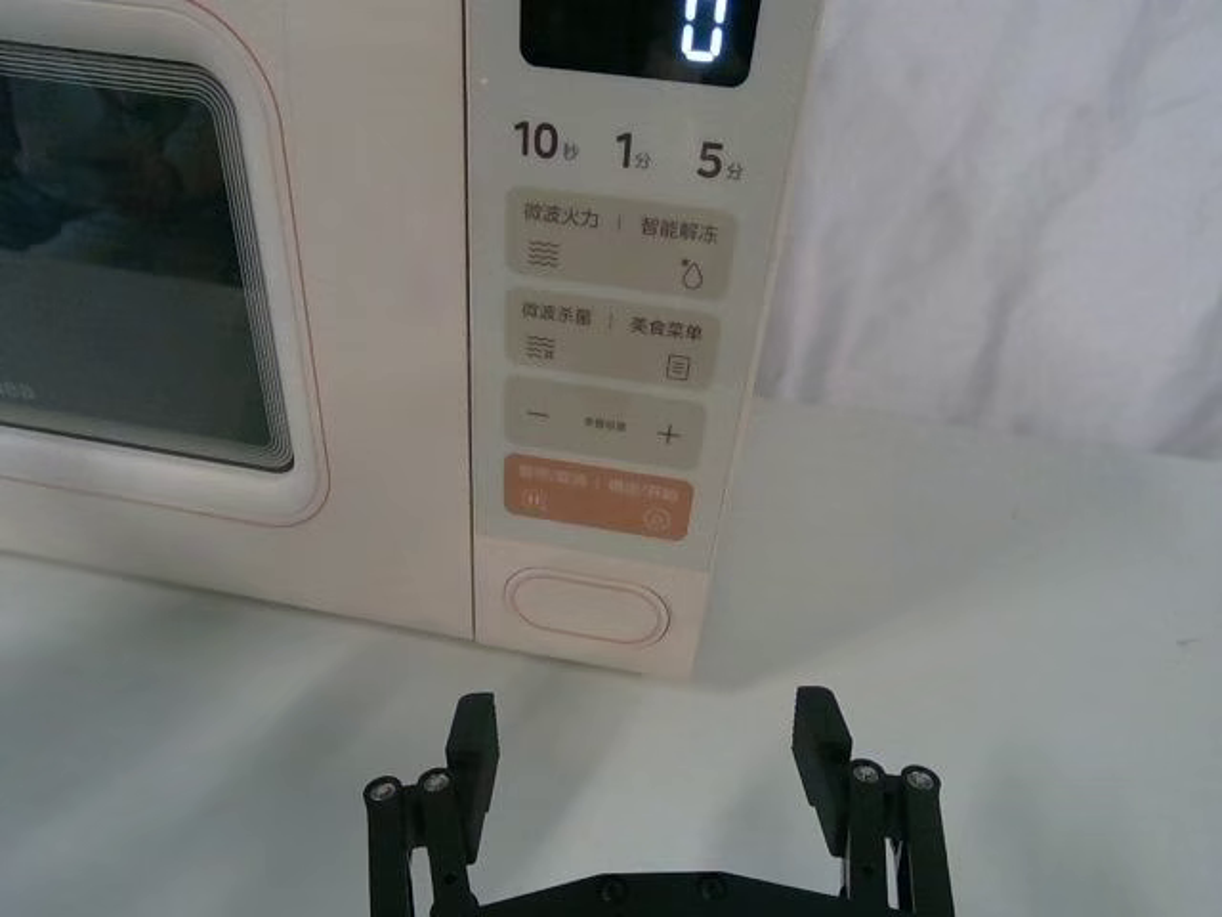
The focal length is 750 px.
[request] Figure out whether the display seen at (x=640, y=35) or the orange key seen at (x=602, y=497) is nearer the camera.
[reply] The display.
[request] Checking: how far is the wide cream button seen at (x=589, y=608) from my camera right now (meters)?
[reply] 0.261 m.
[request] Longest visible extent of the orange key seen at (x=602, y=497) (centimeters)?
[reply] 5.9 cm.
